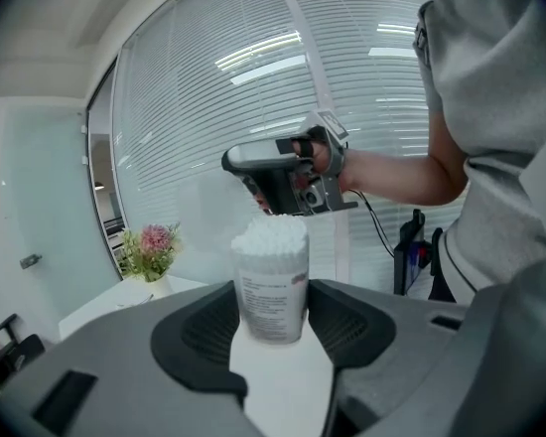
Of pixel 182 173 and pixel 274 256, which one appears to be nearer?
pixel 274 256

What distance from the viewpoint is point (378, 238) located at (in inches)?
14.42

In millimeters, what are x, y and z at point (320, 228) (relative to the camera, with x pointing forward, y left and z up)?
(398, -128, -29)

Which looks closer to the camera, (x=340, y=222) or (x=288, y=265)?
(x=288, y=265)

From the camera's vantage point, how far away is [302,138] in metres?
0.166

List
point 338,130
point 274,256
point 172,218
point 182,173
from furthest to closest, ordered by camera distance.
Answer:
point 172,218
point 182,173
point 338,130
point 274,256

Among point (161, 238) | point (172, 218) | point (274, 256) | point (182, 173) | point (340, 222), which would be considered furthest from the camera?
point (172, 218)

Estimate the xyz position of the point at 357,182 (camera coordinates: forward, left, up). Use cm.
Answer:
(19.9, -12.5, 5.2)

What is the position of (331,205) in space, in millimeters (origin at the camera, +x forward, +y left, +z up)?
(181, -73, 16)

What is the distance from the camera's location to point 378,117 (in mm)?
282

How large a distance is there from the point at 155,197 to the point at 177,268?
1.142 ft

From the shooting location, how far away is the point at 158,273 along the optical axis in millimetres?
283

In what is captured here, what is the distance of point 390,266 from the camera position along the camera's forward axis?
37.7 centimetres

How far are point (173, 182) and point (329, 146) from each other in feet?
1.898

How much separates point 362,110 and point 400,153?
0.145 meters

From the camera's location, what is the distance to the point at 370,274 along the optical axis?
15.63 inches

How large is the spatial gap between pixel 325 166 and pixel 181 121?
558mm

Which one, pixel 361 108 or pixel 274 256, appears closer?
pixel 274 256

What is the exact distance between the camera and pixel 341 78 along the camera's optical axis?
272 millimetres

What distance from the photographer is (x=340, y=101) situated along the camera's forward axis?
293 mm

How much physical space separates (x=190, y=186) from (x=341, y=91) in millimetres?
556

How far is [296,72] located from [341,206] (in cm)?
39.2

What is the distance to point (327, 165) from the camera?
178 millimetres
